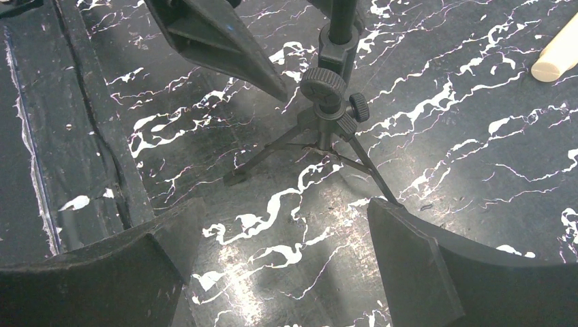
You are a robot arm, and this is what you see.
Prompt: To get the beige toy microphone over to the small black tripod stand located at <330, 118>, would it have to go right or left in the image?
Response: Left

Prompt: Is 9 centimeters forward too short, in the sense that the gripper's fingertips would stop short of the beige toy microphone?
Response: Yes

Prompt: The black knob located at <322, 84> stays put; to reach it, must the beige toy microphone move farther from the camera or closer to it?
Response: Closer

Prompt: Considering only the image's vertical axis, to reach the beige toy microphone, which way does the small black tripod stand located at <330, 118> need to move?
Response: Up

Prompt: Judging by the picture, is the black knob right of the gripper or left of it?
Response: Right

